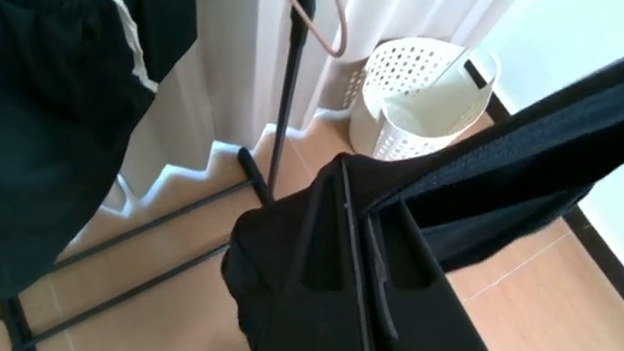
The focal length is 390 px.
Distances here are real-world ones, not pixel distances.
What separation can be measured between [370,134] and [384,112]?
157mm

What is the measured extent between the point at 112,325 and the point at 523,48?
1608 millimetres

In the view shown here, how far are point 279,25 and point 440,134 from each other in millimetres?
745

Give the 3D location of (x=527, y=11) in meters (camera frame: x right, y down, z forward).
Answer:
(0.738, -0.561, 1.335)

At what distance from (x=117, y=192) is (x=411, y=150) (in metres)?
0.883

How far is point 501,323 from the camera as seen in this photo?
127.1 cm

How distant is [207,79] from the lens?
1.044 meters

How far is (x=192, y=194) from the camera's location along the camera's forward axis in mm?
1300

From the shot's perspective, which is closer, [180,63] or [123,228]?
[180,63]

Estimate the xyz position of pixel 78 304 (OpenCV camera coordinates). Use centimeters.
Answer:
(-65.2, 36.3, 110.5)

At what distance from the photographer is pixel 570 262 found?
1410mm

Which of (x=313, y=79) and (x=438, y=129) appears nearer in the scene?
(x=313, y=79)

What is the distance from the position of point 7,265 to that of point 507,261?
141.0cm

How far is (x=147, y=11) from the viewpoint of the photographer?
53.6 centimetres

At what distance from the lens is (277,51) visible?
42.98 inches

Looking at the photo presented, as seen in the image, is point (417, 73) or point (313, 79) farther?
point (417, 73)

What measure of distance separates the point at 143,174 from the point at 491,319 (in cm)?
119.3

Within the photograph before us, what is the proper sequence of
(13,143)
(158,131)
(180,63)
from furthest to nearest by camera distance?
(158,131), (180,63), (13,143)

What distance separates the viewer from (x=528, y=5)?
52.13 inches

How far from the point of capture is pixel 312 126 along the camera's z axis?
58.45 inches

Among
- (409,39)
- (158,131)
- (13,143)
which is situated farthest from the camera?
(409,39)

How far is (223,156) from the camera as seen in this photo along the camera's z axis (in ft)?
4.498

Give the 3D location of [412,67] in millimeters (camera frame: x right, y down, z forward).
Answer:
(365, -387, 1416)
